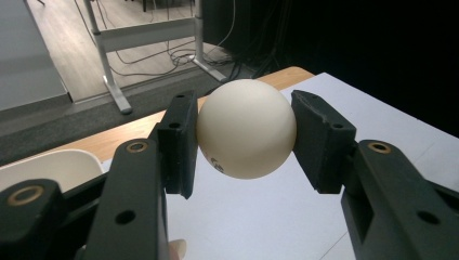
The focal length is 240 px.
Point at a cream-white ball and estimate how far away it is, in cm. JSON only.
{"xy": [247, 129], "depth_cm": 9.8}
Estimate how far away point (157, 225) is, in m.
0.051
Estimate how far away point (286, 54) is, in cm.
163.2
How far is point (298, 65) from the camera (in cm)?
164.6
